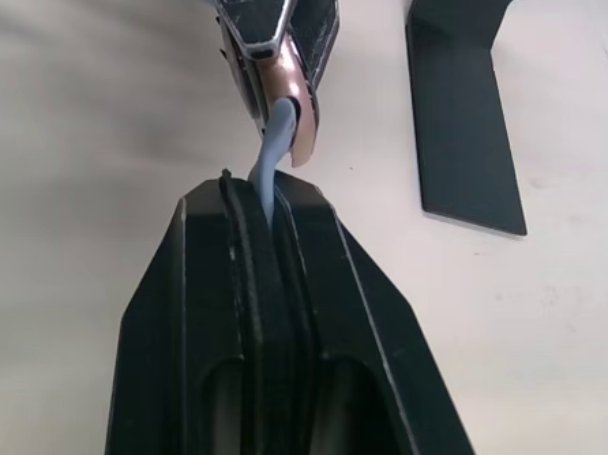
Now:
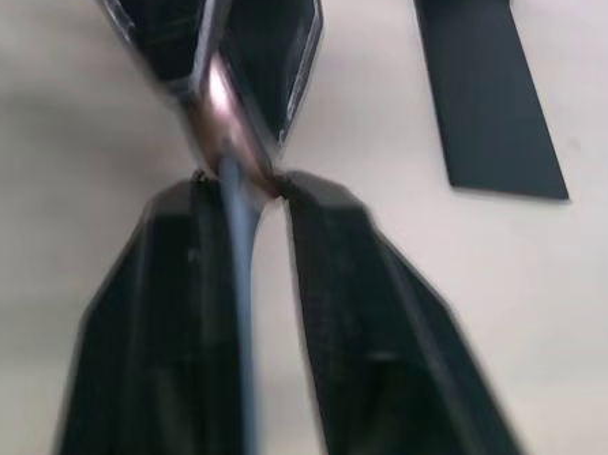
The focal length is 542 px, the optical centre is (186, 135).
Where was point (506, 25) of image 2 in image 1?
[486, 69]
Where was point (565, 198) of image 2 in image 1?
[523, 230]
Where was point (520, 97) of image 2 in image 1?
[491, 135]
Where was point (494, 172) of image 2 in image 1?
[462, 199]
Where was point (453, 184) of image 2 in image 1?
[425, 207]
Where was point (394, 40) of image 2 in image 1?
[385, 68]
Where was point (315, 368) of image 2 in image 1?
on the gripper
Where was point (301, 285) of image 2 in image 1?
on the gripper
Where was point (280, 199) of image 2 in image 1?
on the gripper
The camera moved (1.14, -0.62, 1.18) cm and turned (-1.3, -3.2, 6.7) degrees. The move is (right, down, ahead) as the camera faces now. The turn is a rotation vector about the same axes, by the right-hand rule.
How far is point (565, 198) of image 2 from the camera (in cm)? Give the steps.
Same point in image 1: (523, 230)
Lens distortion: small
Without the rotation = (523, 230) rotated by (1.3, 3.2, -6.7) degrees = (574, 178)
Shift in y = 178 − 198 = -20 px
Pixels from centre = 178 − 135 = 43 px
Depth = (focal length × move down − pixels from centre × move ahead) ÷ shift = (542 × (-0.62) − 43 × 1.18) ÷ (-20) = (-336.04 − 50.74) ÷ (-20) = -386.78 ÷ (-20) = 19.3 cm
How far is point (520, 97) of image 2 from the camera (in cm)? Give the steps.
Same point in image 1: (491, 135)
Lens distortion: small
Without the rotation = (491, 135) rotated by (1.3, 3.2, -6.7) degrees = (530, 84)
Shift in y = 84 − 97 = -13 px
Pixels from centre = 84 − 135 = -51 px
Depth = (focal length × move down − pixels from centre × move ahead) ÷ shift = (542 × (-0.62) − (-51) × 1.18) ÷ (-13) = (-336.04 − (-60.18)) ÷ (-13) = -275.86 ÷ (-13) = 21.2 cm
